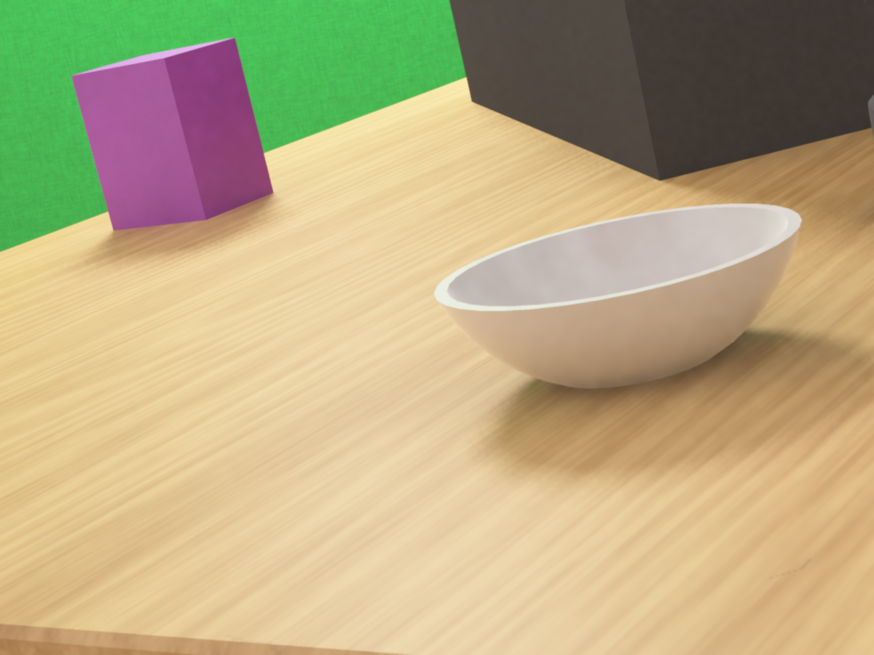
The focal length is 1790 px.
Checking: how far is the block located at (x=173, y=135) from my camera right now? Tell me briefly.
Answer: Looks like 0.797 meters.
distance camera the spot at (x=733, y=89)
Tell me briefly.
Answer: Somewhere near 0.637 meters.
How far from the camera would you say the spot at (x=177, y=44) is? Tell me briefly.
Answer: Roughly 3.062 meters.
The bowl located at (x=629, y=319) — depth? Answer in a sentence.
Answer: The bowl located at (x=629, y=319) sits about 0.373 meters away.
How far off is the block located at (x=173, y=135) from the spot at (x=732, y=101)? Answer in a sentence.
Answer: It's about 0.274 meters.
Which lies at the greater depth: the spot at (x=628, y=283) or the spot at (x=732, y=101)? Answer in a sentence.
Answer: The spot at (x=732, y=101) is further.
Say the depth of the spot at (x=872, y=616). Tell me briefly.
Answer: Somewhere near 0.257 meters.
